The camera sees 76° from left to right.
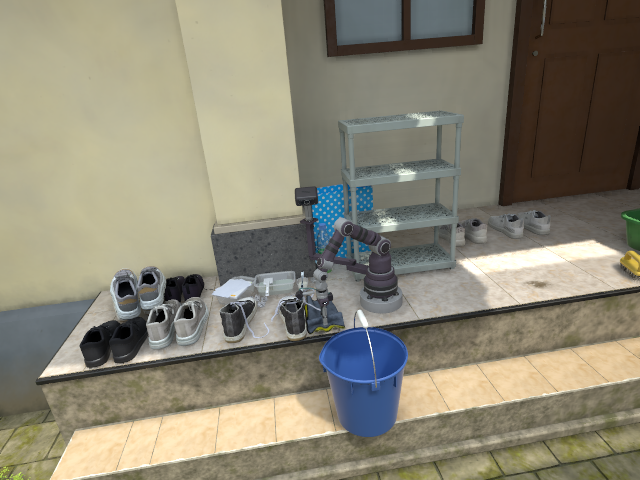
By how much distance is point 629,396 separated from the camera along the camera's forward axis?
4.980 feet

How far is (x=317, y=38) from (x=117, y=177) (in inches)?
48.02

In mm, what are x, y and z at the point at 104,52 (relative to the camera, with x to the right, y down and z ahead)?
(-839, -730, 1588)

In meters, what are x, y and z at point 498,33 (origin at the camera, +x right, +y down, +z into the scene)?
(0.984, -1.138, 2.247)

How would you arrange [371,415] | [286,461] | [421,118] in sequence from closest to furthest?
[371,415] < [286,461] < [421,118]

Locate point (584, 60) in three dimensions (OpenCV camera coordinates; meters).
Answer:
(1.516, -1.029, 2.338)

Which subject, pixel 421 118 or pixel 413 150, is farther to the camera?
pixel 413 150

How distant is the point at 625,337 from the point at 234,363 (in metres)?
1.595

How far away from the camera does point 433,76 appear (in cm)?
228.3

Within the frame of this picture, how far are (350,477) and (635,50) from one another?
9.008 ft

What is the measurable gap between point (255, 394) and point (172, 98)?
1230mm

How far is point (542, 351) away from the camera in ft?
5.434

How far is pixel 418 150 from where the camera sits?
95.58 inches

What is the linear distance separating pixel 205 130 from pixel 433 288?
1141 millimetres

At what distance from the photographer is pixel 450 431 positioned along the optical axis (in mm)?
1452

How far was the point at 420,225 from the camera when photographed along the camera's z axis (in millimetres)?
1763

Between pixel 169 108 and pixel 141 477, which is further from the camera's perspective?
pixel 169 108

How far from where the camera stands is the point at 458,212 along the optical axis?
2555 mm

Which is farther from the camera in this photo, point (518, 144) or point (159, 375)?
point (518, 144)

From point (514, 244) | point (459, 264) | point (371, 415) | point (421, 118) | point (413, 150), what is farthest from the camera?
point (413, 150)

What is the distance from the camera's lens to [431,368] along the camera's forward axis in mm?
1609

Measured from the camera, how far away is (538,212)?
2.188 metres

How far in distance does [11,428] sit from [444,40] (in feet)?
9.149
